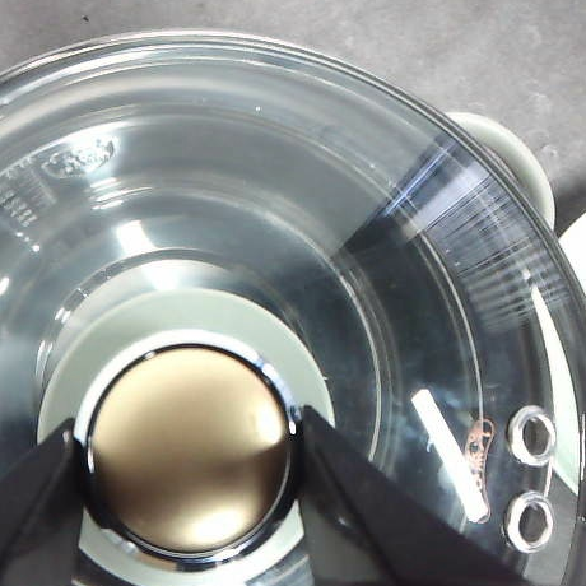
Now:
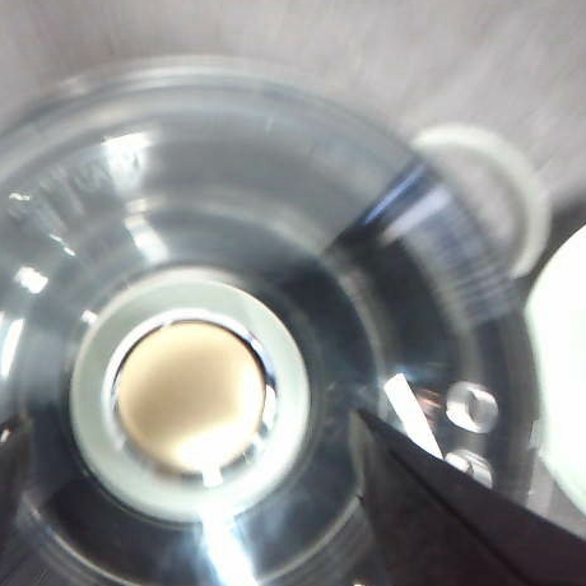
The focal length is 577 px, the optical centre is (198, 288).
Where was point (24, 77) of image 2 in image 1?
out of view
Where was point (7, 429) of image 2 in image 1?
on the gripper
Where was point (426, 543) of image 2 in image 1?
on the gripper
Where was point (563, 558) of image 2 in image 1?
on the gripper
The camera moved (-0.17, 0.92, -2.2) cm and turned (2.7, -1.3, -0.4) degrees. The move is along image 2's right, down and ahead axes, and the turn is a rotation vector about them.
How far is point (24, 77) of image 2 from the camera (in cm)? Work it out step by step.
Same point in image 1: out of view, so can't triangulate
Estimated depth: about 37.4 cm
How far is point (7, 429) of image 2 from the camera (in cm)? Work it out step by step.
Same point in image 1: it moves with the camera, so can't triangulate
Estimated depth: about 11.6 cm
